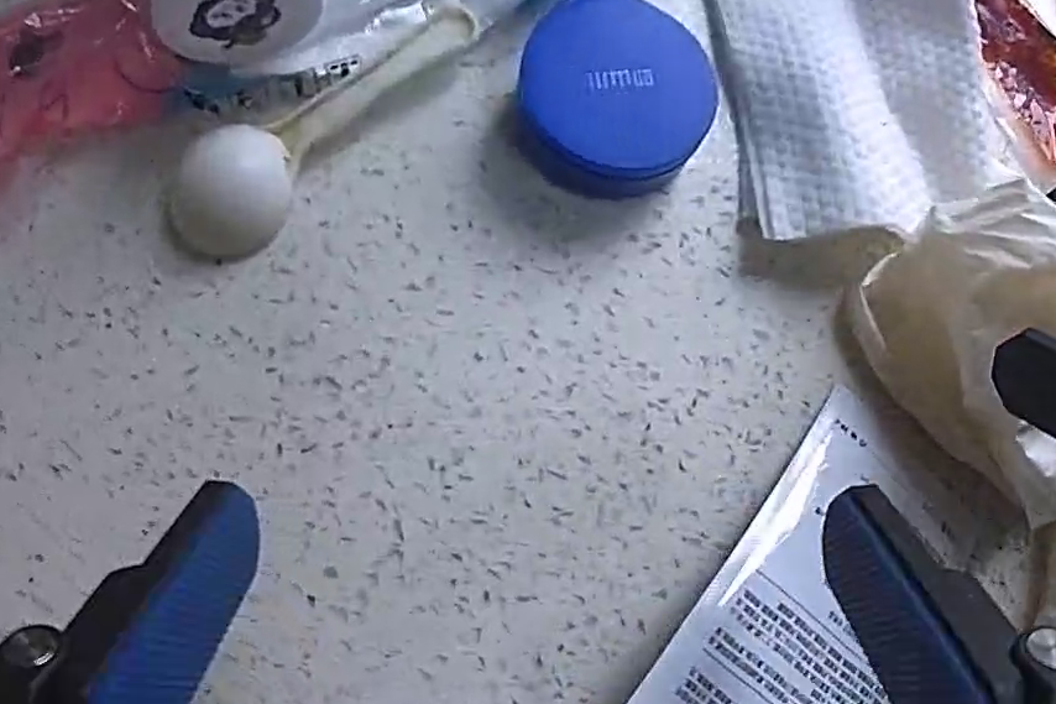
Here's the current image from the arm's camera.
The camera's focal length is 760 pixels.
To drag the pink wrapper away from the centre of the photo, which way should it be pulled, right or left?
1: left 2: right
1
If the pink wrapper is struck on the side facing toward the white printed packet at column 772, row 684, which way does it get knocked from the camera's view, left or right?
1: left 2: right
1
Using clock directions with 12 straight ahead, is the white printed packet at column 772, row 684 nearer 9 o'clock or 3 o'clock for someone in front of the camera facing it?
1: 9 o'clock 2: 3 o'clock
1
